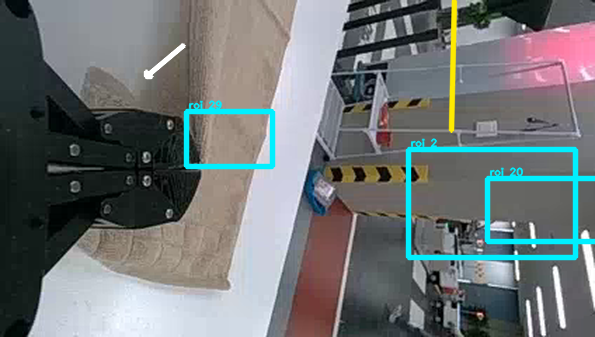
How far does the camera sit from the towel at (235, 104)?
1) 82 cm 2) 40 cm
2
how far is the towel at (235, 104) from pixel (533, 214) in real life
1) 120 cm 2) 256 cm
2
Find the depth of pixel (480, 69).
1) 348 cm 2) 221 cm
2
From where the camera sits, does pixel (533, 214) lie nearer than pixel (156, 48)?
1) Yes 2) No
2
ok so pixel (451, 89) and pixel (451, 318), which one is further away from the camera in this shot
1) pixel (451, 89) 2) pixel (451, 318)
2
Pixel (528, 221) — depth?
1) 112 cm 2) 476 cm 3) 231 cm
3
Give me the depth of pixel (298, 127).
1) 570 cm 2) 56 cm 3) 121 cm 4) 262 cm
2
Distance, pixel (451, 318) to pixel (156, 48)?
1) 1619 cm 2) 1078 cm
2
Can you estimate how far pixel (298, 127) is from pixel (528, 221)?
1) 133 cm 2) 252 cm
2
